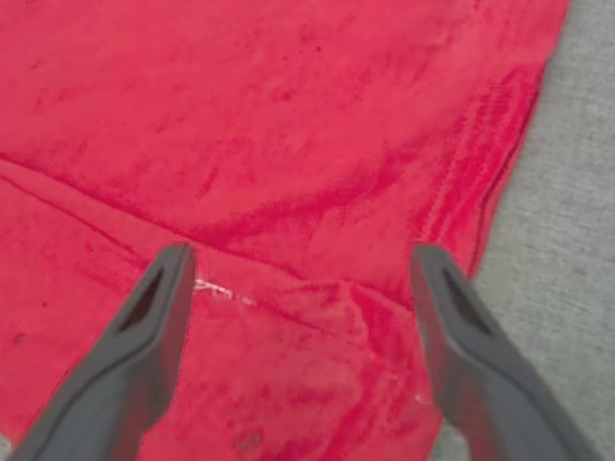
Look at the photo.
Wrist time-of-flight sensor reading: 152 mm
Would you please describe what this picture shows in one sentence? A creased red cloth lies on a grey surface, with two dark gripper fingers reaching in from the bottom of the view.
When you look at this picture and think about how far things are from the camera, which would you say is nearer, the point at x=478, y=89 or the point at x=506, y=431? Reply in plain English. The point at x=506, y=431, it seems.
Estimate how far from the lens the red cloth near x=301, y=254 is. [inches] Reply in plain English. Depth: 6.5 inches.
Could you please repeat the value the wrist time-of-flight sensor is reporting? It reads 152 mm.
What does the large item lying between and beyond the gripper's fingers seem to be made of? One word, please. Fabric
Determine whether the point at x=235, y=41 is located at a distance greater than 20 inches from the camera. no
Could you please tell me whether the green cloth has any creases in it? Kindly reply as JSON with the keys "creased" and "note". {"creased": true, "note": "The cloth is red, not green."}
